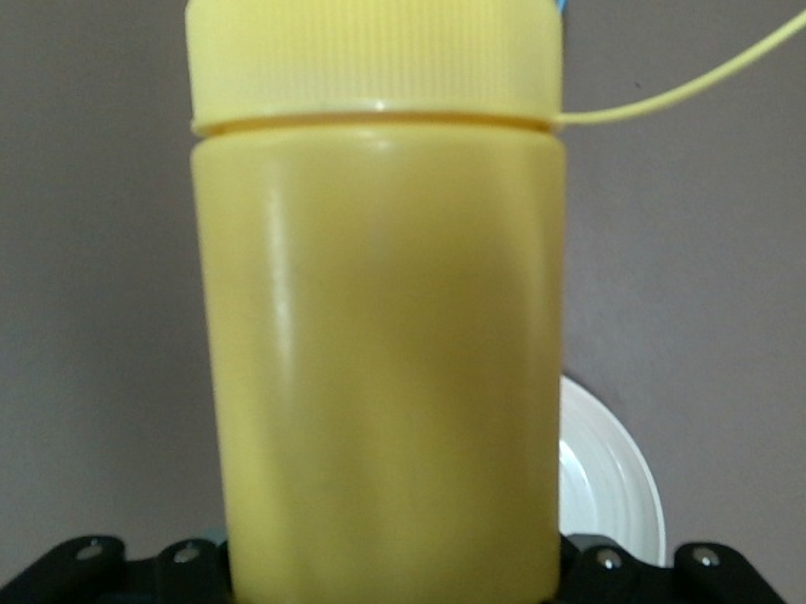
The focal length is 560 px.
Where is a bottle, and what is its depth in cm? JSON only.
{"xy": [379, 162], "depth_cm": 6.4}
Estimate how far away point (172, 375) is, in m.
0.330
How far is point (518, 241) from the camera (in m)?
0.071
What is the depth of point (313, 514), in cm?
7.3
